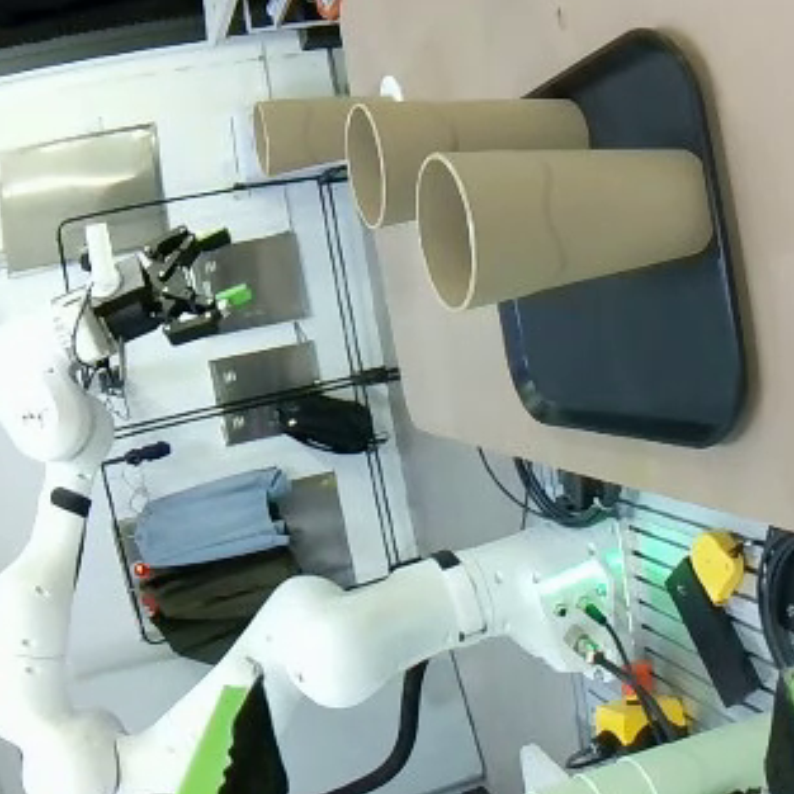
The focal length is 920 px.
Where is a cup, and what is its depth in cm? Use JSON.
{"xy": [518, 224], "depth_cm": 45.8}
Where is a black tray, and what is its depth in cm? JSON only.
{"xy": [632, 356], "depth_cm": 64.7}
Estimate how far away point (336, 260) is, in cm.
438.2
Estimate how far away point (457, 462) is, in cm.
381.9
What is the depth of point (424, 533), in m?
4.501
